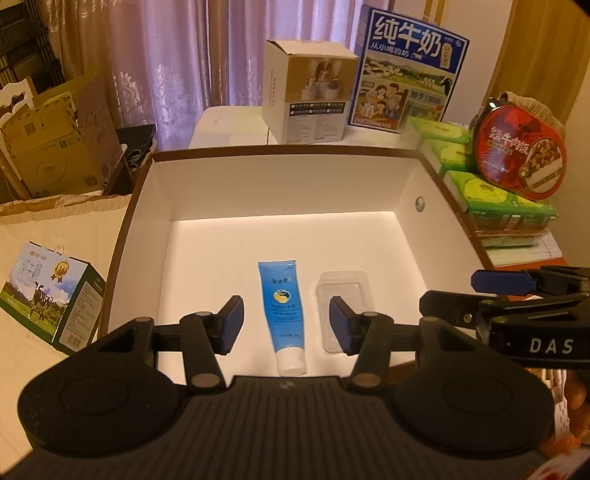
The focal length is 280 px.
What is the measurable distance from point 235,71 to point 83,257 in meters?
1.12

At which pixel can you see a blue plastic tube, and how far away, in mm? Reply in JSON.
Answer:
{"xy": [282, 310], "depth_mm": 289}

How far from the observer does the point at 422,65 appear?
44.0 centimetres

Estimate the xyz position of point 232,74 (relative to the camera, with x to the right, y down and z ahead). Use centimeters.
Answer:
(-28.1, -81.4, 122.0)

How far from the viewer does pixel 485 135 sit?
0.30 metres

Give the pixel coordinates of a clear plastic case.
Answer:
[355, 291]

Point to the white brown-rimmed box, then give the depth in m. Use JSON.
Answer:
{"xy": [280, 185], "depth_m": 0.342}

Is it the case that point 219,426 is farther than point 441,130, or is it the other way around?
point 441,130

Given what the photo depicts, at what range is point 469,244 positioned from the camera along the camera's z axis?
246mm

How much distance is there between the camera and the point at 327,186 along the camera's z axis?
354 millimetres

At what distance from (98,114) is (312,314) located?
102.8cm

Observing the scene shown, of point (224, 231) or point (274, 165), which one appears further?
point (224, 231)

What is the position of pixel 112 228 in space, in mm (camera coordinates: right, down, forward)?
(-511, -17, 691)

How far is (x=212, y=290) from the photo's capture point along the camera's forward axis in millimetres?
310

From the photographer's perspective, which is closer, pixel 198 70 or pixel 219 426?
pixel 219 426

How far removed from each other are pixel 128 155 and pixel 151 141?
20.2cm

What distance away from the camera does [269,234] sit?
0.37m

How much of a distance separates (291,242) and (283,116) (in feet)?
0.76

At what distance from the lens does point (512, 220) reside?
1.033ft

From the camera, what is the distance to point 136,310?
21.8 cm
